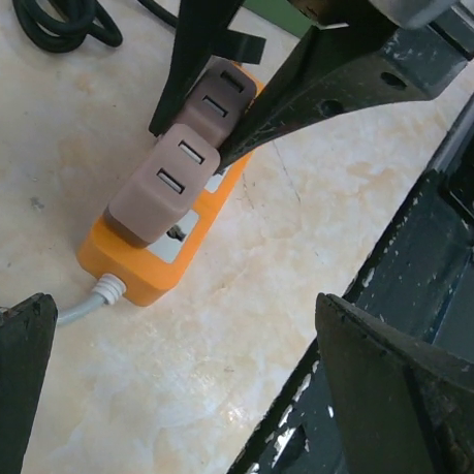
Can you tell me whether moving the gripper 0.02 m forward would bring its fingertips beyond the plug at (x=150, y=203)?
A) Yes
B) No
B
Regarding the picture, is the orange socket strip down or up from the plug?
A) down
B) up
A
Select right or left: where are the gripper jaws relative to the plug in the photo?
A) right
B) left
A
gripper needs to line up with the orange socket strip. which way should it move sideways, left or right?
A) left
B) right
A
